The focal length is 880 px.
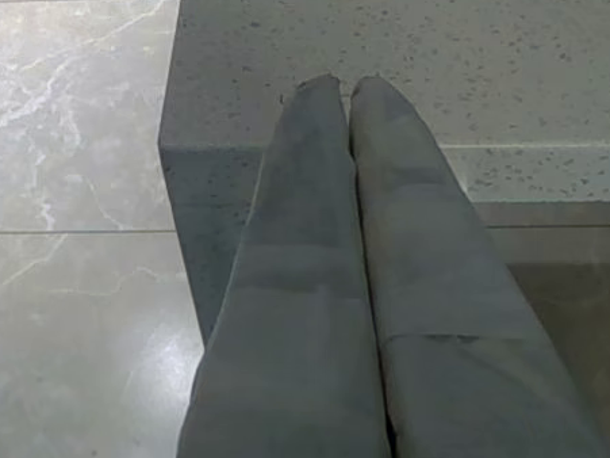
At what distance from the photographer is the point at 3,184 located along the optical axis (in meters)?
1.54

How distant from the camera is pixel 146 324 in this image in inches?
53.19

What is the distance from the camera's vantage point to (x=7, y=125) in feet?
5.37

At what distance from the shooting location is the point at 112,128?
1.62 meters

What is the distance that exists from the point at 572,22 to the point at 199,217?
0.673 feet

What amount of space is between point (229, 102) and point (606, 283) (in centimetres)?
111.9

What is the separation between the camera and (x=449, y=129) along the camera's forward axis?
0.39 m

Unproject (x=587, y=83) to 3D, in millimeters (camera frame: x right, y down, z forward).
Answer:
(129, -67, 407)

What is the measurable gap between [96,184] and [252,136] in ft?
3.91

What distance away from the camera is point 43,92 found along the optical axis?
5.541 ft

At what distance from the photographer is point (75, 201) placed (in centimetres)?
151.0

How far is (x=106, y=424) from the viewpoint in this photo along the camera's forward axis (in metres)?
1.25

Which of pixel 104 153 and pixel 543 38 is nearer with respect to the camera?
pixel 543 38

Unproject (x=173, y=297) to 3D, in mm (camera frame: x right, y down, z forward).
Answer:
(-204, 103, 1378)

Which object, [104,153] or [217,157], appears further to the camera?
[104,153]

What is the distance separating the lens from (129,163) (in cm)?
156.2

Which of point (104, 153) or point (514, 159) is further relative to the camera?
point (104, 153)

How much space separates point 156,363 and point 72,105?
0.60m

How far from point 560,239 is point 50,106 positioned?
95.3 centimetres

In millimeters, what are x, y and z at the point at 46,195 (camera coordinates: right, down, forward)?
(-448, -59, 1522)

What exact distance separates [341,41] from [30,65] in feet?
4.78
